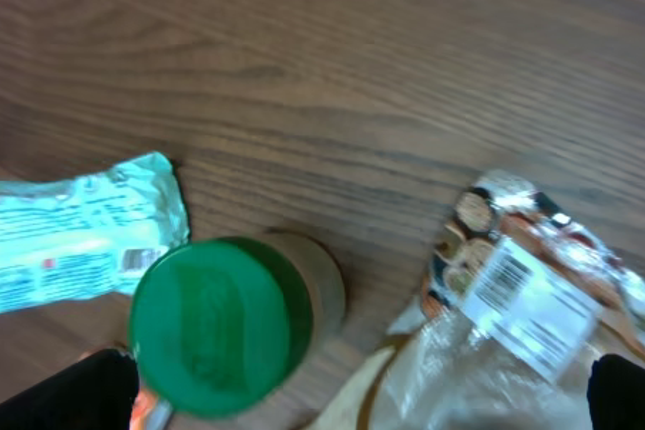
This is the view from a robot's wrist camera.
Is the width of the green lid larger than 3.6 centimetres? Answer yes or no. Yes.
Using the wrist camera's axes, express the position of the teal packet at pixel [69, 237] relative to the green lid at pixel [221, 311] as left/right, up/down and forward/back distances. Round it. Left: 11 centimetres, up: 2 centimetres, forward: 8 centimetres.
